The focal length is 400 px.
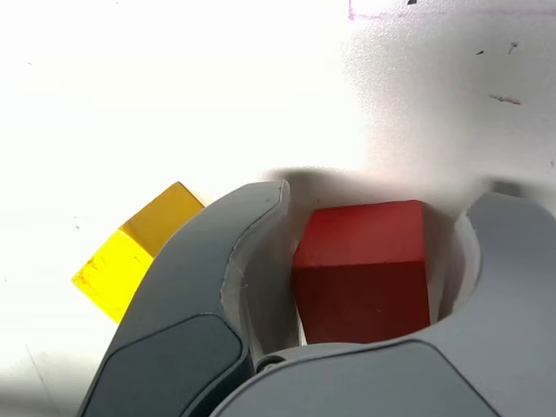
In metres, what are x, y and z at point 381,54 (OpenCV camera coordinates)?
(0.032, -0.048, 0.125)

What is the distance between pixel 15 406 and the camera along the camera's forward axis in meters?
0.296

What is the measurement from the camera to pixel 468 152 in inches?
5.15

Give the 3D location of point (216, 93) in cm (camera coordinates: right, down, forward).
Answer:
(-2.2, -4.1, 14.6)

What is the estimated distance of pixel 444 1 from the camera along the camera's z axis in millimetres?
115

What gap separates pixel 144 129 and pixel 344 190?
82 mm

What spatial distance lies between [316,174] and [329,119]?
0.068 feet

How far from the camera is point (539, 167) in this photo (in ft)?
0.416

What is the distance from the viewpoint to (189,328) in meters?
0.072

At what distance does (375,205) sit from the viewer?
0.145m

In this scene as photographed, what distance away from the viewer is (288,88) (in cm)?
13.8

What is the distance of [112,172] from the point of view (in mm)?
174

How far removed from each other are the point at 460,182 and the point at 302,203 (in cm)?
5.7

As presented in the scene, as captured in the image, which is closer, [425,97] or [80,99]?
[425,97]

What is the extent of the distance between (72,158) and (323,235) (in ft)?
0.385

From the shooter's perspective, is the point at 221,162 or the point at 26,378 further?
the point at 26,378

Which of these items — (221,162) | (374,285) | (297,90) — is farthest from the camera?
(221,162)

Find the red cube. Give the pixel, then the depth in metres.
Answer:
(361, 270), 0.114 metres
